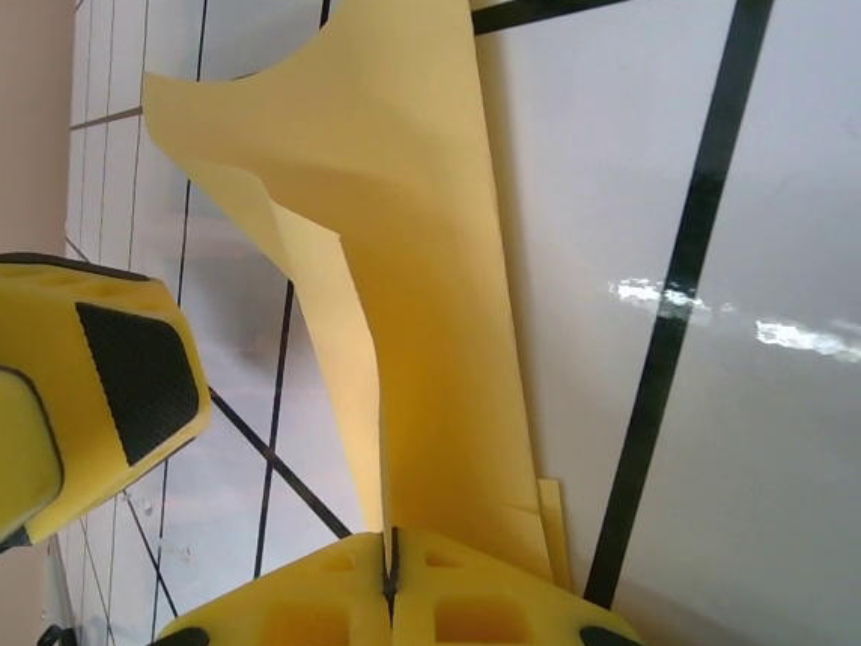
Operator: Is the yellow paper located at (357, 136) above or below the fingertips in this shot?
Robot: above
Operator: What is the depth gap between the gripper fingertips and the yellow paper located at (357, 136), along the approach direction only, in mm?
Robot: 51
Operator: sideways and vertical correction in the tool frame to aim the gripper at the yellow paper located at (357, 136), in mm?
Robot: 6 to the left; 57 up
